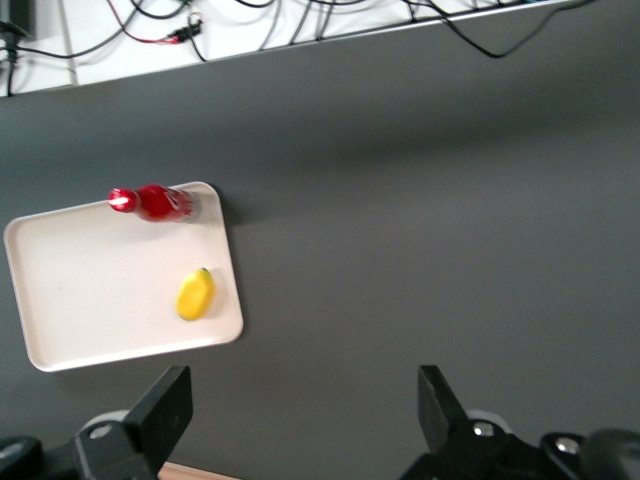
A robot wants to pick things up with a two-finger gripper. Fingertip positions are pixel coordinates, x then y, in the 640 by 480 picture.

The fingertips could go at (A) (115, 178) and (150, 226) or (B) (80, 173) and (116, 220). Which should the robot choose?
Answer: A

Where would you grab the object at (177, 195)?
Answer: [[138, 223], [143, 184]]

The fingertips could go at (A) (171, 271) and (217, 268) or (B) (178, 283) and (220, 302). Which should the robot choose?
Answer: B

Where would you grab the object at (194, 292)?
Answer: [[175, 285], [221, 306]]

